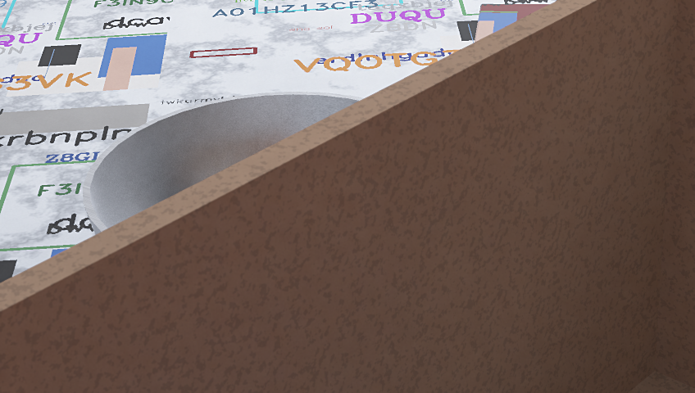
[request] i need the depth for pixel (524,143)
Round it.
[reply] 45 cm
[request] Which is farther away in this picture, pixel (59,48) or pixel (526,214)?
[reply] pixel (59,48)
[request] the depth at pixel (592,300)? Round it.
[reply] 51 cm
